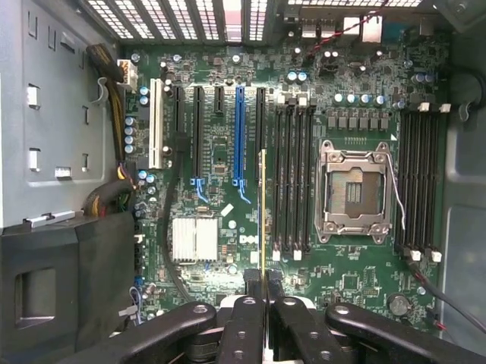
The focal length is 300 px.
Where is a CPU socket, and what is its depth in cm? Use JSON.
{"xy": [355, 190], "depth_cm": 29.7}
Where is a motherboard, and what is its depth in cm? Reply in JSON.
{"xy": [220, 144], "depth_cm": 29.9}
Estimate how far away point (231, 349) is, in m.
0.077
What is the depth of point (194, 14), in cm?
23.8
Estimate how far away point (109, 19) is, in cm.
24.6
